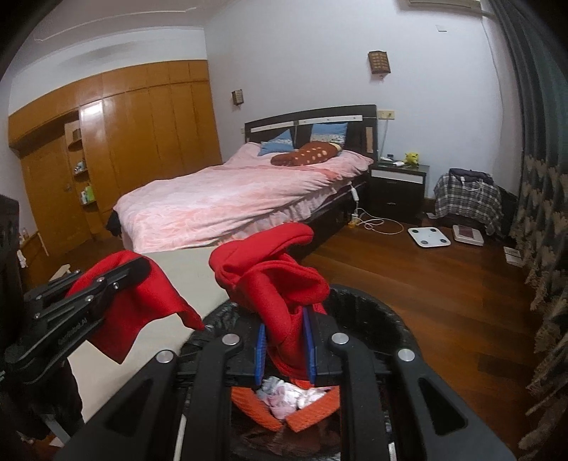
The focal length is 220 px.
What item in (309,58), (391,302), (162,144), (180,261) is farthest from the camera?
(162,144)

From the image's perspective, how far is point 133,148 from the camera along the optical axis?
2.440m

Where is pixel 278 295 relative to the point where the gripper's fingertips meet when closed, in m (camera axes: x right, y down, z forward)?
(-0.003, -0.012, -0.033)

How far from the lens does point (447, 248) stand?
1.241 metres

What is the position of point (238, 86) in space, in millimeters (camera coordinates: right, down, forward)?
(-697, -2380, 2660)

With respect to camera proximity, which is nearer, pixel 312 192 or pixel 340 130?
pixel 312 192

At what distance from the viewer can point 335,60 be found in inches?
65.10

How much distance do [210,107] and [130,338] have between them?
408.9 cm

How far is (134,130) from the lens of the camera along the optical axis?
2357mm

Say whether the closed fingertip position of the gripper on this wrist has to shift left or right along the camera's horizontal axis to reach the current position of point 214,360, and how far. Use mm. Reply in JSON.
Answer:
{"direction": "left", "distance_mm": 25}

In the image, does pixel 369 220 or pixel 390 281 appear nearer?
pixel 390 281

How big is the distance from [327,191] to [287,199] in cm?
41.4

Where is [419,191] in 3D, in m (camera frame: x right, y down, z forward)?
(1.071, -0.399, 1.455)

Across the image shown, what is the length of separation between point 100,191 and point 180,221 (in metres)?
2.645

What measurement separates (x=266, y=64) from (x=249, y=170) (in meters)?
1.810

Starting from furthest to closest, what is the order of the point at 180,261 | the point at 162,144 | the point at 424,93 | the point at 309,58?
the point at 162,144 → the point at 309,58 → the point at 424,93 → the point at 180,261

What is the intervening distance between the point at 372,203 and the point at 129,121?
3400 mm

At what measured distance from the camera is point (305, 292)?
0.338 ft

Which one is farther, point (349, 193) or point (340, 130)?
point (340, 130)

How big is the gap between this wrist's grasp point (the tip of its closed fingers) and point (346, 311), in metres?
0.273

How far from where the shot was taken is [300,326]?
0.095 m

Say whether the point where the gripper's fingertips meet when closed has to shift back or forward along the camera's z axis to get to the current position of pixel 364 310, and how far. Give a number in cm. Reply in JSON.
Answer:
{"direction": "forward", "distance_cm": 21.1}

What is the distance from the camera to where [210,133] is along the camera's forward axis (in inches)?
132.86

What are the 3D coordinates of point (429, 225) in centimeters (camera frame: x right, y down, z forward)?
(122.9, -13.8, 154.3)

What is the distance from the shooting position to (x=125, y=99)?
6.678ft

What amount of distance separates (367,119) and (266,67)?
5.288ft

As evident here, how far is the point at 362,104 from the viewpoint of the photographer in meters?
1.744
